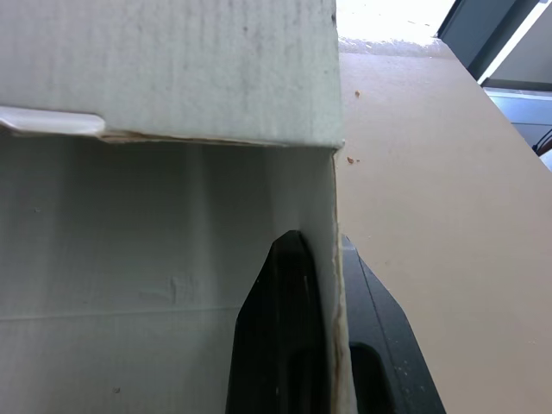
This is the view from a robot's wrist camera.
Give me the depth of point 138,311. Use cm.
about 11.5 centimetres
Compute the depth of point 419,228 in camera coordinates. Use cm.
about 16.0 centimetres
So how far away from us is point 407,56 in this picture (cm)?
about 25.8 centimetres
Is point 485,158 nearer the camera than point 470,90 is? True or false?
true
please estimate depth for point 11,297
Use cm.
about 11.3 centimetres
